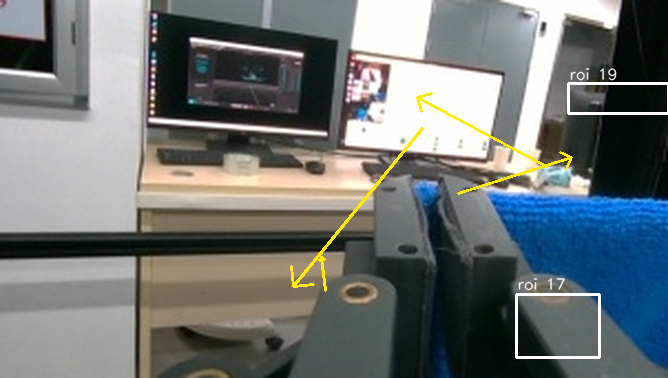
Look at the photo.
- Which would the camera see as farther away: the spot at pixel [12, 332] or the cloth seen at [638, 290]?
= spot at pixel [12, 332]
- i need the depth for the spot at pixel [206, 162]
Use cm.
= 145
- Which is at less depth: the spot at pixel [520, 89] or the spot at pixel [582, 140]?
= spot at pixel [582, 140]
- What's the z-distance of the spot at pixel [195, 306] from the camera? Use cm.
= 137
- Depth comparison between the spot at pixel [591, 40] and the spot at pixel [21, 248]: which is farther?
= spot at pixel [591, 40]
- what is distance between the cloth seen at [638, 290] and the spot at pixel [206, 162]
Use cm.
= 139
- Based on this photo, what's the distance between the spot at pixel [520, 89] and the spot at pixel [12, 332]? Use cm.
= 548
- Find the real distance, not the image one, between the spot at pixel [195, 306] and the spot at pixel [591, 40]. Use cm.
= 639
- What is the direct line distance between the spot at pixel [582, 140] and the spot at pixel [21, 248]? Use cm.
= 223
